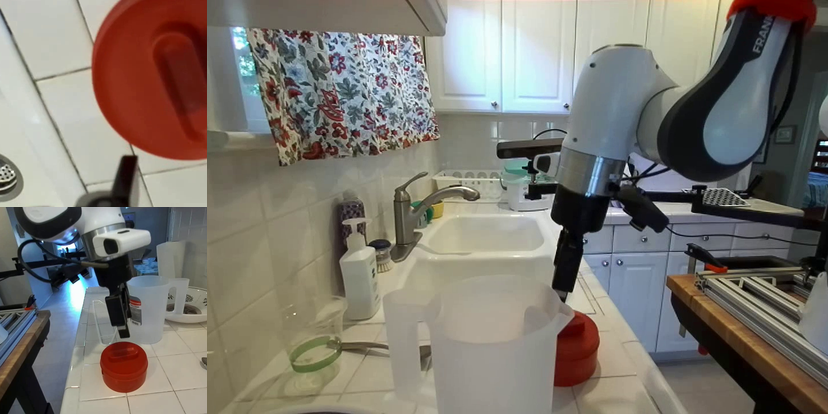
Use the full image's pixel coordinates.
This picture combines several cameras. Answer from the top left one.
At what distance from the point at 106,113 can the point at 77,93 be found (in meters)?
0.076

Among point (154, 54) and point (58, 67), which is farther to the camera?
point (58, 67)

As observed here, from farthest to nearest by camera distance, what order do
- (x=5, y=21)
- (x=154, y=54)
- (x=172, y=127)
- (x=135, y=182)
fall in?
(x=5, y=21)
(x=172, y=127)
(x=154, y=54)
(x=135, y=182)

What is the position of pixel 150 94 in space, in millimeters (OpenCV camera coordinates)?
(28, -5, 216)

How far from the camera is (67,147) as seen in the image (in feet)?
1.105

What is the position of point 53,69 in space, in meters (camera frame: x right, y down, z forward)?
(-0.038, -0.026, 0.298)

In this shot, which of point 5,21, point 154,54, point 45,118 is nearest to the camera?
point 154,54

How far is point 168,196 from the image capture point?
34.1cm

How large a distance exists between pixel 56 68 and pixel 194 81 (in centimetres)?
13.1

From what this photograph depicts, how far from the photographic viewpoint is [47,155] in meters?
0.345

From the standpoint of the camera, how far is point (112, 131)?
31.8 centimetres

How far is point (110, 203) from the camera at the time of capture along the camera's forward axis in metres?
0.116

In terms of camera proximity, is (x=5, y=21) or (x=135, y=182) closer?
(x=135, y=182)

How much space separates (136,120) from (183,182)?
0.427 ft

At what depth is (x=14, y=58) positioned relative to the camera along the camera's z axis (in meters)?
0.300

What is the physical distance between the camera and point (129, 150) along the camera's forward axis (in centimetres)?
32.4

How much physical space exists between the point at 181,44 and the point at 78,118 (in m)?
0.146

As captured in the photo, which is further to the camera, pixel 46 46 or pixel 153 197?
pixel 153 197

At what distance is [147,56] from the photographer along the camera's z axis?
206mm

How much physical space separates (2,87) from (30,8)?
7.4cm

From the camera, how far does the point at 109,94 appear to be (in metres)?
0.226

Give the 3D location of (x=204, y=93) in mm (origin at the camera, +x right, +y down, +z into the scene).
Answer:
(57, -6, 201)

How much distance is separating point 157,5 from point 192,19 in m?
0.020
